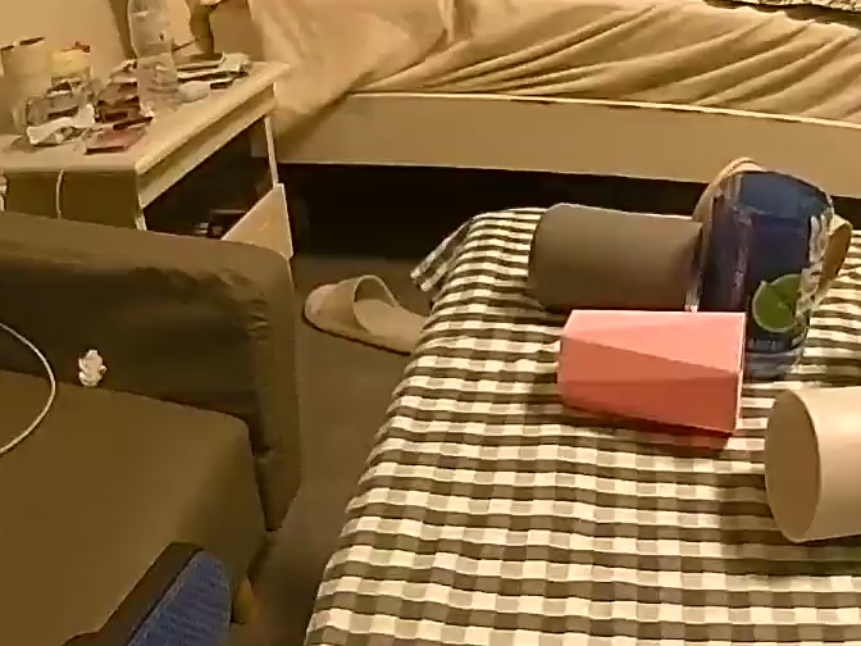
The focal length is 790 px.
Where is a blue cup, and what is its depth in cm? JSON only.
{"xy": [774, 246], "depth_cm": 41.6}
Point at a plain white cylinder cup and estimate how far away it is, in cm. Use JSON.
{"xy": [852, 460], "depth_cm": 32.0}
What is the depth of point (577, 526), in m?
0.36
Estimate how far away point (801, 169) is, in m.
1.34
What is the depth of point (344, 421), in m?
1.19
